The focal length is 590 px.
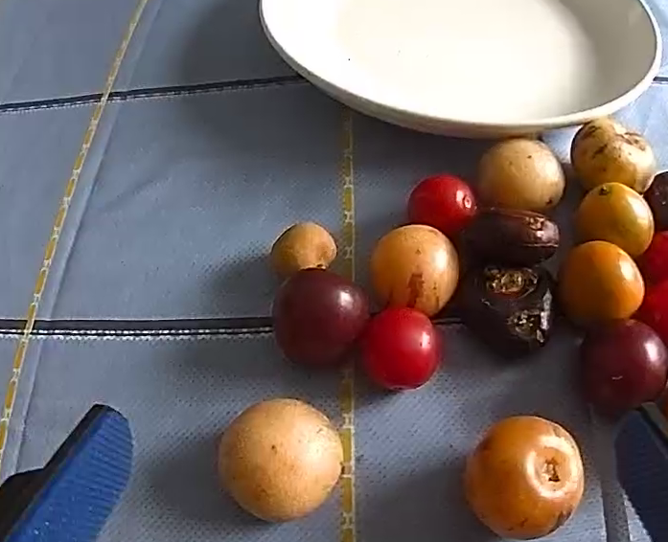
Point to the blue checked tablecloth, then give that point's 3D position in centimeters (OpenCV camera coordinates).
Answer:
(151, 211), at (-9.5, -3.1, 29.7)

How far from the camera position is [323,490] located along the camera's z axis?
0.663ft

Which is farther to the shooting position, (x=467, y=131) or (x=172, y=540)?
(x=467, y=131)

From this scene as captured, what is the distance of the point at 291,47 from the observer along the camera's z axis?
324 millimetres

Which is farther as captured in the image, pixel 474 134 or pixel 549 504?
pixel 474 134

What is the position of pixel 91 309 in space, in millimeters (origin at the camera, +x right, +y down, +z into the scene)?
(-117, 19, 267)

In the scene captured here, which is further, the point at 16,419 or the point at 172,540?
the point at 16,419

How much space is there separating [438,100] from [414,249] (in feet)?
0.387

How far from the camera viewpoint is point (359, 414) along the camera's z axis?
0.770ft

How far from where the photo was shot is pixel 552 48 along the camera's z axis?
34.7 cm

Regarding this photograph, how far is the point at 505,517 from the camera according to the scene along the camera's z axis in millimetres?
181

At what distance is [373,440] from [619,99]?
0.692 feet

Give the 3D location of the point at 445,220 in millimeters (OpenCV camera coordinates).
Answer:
(49, -22, 258)

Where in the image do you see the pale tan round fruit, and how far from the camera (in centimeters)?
(281,460), 19.6 centimeters

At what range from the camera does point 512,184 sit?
0.263 meters

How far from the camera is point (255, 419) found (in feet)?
0.674

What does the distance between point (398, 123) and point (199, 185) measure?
0.356ft

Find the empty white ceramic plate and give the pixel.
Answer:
[305, 38]

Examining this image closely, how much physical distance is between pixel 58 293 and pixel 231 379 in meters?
0.103

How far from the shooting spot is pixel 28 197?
0.306 m
